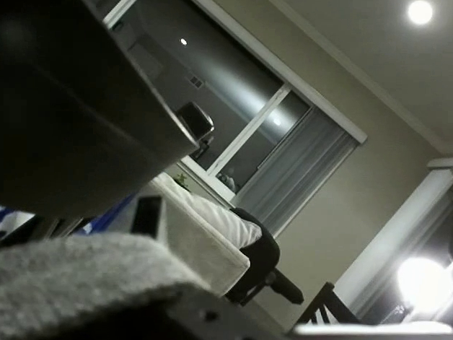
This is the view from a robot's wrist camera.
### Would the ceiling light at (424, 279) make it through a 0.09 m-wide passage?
no

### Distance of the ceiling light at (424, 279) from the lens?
Close to 152.4 cm.

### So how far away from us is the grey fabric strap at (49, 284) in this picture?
Estimated at 10.1 cm.

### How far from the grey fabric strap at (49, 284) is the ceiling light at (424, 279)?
Around 158.8 cm.

